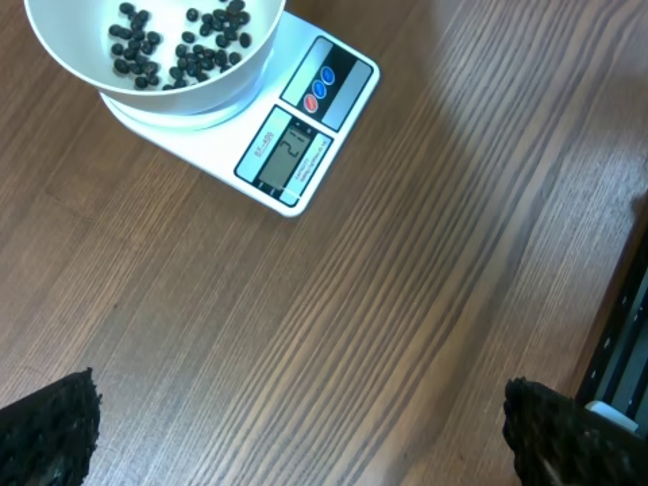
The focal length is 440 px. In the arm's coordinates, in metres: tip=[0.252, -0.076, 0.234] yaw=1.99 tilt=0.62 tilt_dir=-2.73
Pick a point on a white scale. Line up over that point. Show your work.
White scale: pixel (263, 142)
Going straight down, the gripper lands at: (307, 341)
Gap right in the image ≈ -0.035 m
Gap up in the image ≈ 0.154 m
Image right, in the arm's axes = (cos(yaw), sin(yaw)) = (cos(1.99), sin(1.99)) = (-0.407, 0.913)
Image up, in the arm's axes = (-sin(yaw), cos(yaw)) = (-0.913, -0.407)
Move = gap right × image right + gap up × image up = -0.035 × (-0.407, 0.913) + 0.154 × (-0.913, -0.407) = (-0.126, -0.095) m
New position = tip + move = (0.252, -0.076) + (-0.126, -0.095) = (0.126, -0.171) m
Length of the move = √((-0.126)² + (-0.095)²) = 0.158 m
Lined up already (within 0.02 m)? 0.158 ≥ 0.02, so no
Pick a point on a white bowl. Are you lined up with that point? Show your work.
White bowl: pixel (72, 22)
Going straight down, the gripper lands at: (307, 341)
Gap right in the image ≈ -0.165 m
Gap up in the image ≈ 0.219 m
Image right, in the arm's axes = (cos(yaw), sin(yaw)) = (cos(1.99), sin(1.99)) = (-0.407, 0.913)
Image up, in the arm's axes = (-sin(yaw), cos(yaw)) = (-0.913, -0.407)
Move = gap right × image right + gap up × image up = -0.165 × (-0.407, 0.913) + 0.219 × (-0.913, -0.407) = (-0.133, -0.240) m
New position = tip + move = (0.252, -0.076) + (-0.133, -0.240) = (0.119, -0.316) m
Length of the move = √((-0.133)² + (-0.240)²) = 0.274 m
Lined up (within 0.02 m)? 0.274 ≥ 0.02, so no
